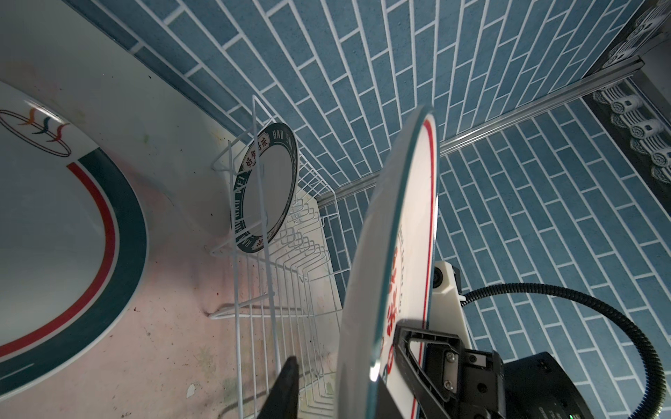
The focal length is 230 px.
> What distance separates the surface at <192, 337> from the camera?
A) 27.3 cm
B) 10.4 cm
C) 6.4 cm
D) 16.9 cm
A
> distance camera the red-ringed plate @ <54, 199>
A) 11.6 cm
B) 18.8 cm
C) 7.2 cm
B
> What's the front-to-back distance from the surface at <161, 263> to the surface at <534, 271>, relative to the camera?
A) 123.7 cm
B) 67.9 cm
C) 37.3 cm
C
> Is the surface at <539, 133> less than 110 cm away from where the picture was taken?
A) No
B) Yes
B
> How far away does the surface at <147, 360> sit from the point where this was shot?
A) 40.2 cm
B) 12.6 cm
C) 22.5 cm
C
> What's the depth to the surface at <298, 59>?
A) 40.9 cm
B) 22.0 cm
A
